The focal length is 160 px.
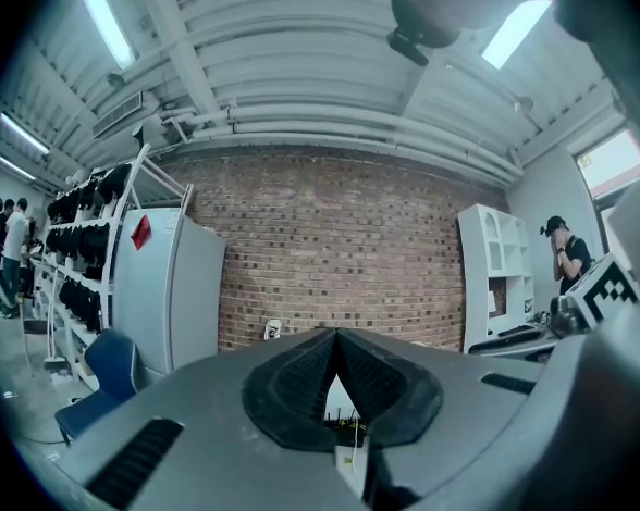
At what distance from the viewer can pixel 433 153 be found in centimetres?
126.3

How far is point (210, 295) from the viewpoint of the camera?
0.986 metres

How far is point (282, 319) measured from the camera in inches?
45.23

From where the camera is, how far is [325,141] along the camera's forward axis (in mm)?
1392

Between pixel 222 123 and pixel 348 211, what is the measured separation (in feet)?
4.844

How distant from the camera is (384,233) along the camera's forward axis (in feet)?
4.207

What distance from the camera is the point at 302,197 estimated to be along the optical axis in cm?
131.8

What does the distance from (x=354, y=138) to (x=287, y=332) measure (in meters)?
1.712

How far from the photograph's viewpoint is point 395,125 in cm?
104.5

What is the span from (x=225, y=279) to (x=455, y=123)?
8.885 ft

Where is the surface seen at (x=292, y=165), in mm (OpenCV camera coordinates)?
(-263, -820, 1374)

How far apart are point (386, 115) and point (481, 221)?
1186 mm

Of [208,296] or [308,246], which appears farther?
[308,246]

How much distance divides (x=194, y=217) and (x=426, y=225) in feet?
6.907

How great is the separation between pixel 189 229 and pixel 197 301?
1.375ft

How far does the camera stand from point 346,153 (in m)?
1.422

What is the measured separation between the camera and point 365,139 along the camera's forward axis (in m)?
1.264

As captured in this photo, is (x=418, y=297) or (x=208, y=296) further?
(x=418, y=297)

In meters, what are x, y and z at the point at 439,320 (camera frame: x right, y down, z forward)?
(1.015, 0.572, 1.159)

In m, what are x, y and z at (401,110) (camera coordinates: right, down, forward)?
(0.743, -1.369, 1.106)
